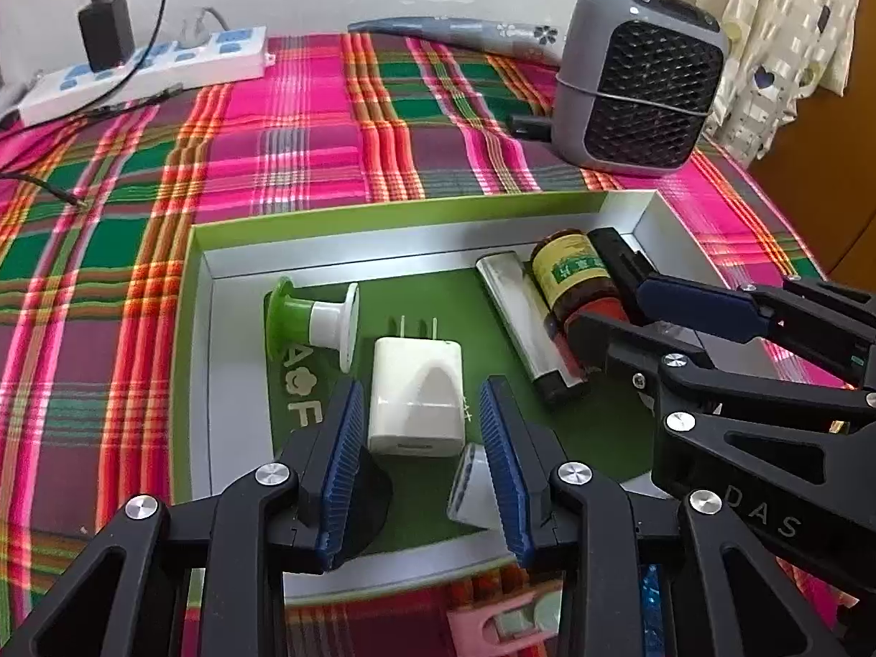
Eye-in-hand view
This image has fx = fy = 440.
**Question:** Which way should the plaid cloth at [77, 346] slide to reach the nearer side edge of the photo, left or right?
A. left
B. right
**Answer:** A. left

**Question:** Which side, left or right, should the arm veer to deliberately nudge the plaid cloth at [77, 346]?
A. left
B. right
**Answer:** A. left

